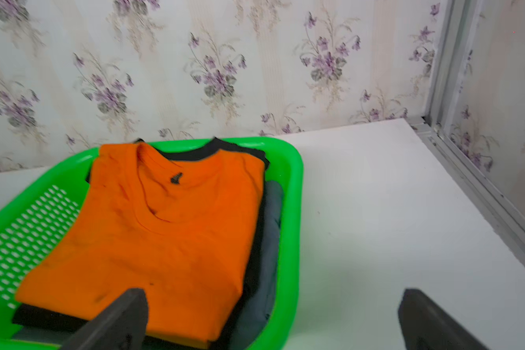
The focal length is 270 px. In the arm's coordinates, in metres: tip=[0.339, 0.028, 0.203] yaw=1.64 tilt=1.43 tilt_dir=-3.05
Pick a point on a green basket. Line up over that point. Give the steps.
Green basket: pixel (40, 217)
Where the gripper would land: below the picture
Error right in the picture ≈ -0.327 m
Error up in the picture ≈ 0.192 m
Picture right, in the arm's axes = (cos(yaw), sin(yaw)) = (cos(1.64), sin(1.64)) = (-0.069, 0.998)
Picture up, in the arm's axes = (-sin(yaw), cos(yaw)) = (-0.998, -0.069)
Move = error right * picture right + error up * picture up = -0.327 * (-0.069, 0.998) + 0.192 * (-0.998, -0.069) = (-0.169, -0.340) m
Goal = tip + move = (0.339, 0.028) + (-0.169, -0.340) = (0.170, -0.312) m
Length of the move = sqrt((-0.169)^2 + (-0.340)^2) = 0.380 m
Lined up to begin with (within 0.02 m)? 0.380 >= 0.02, so no
